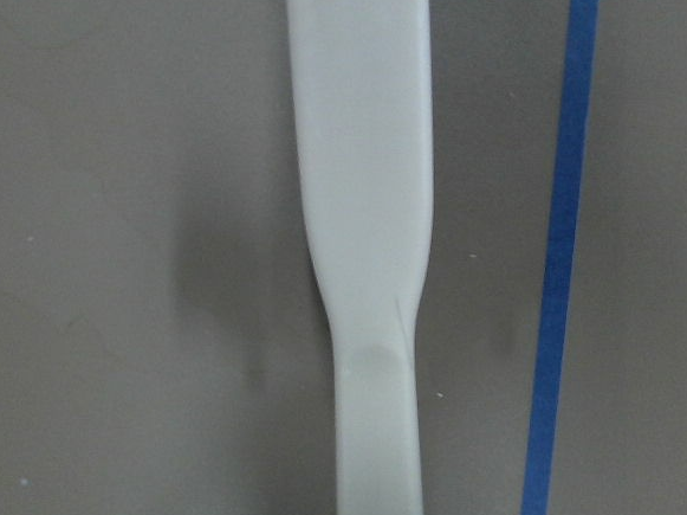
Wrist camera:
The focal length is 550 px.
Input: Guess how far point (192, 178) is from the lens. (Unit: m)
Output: 0.209
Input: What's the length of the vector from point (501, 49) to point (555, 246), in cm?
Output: 7.5
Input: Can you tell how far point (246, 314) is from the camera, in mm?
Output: 215
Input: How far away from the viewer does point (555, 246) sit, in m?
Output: 0.206
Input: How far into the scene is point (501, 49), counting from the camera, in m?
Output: 0.198
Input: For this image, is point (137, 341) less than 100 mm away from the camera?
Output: no
